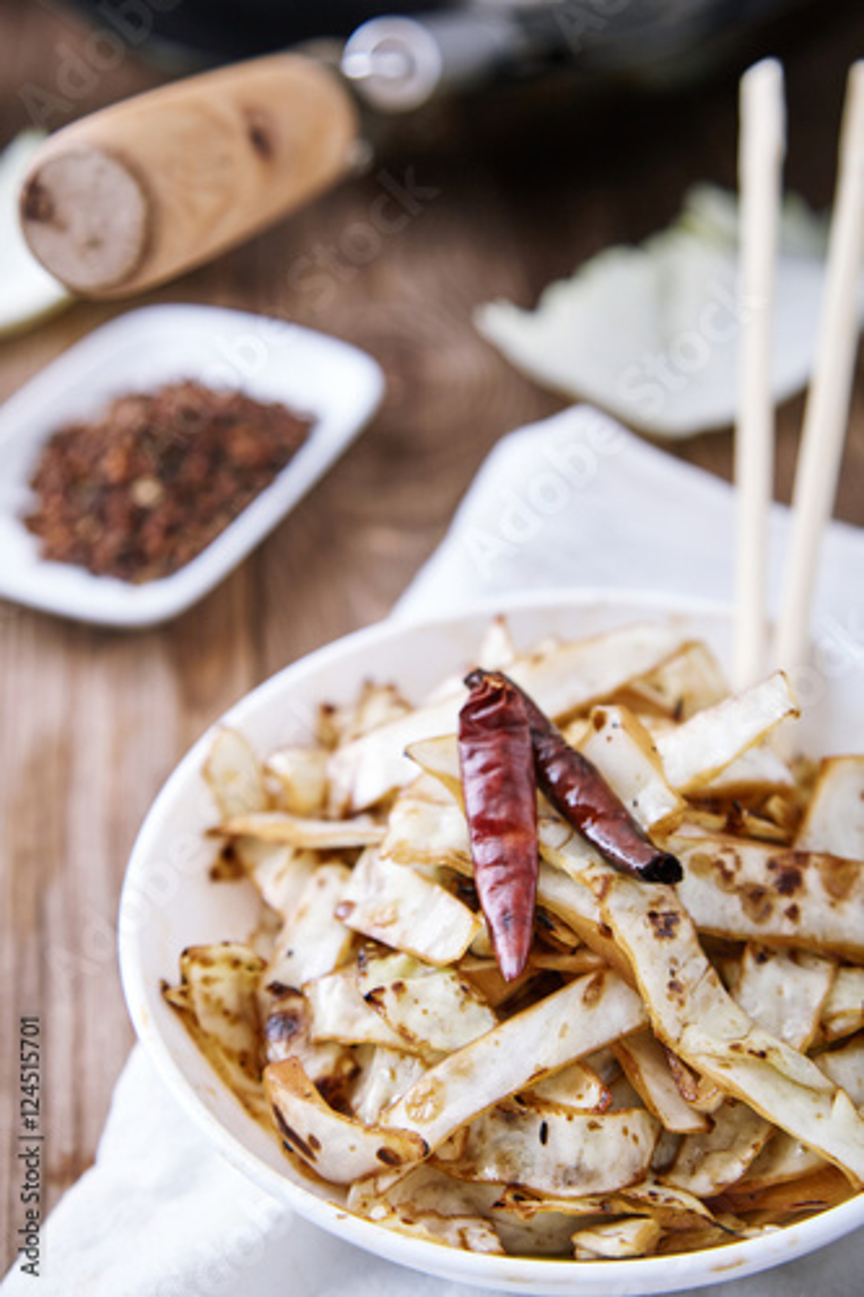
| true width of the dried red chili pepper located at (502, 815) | 1 cm |
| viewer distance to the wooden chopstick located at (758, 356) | 43 cm |
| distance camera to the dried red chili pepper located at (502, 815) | 36 cm |
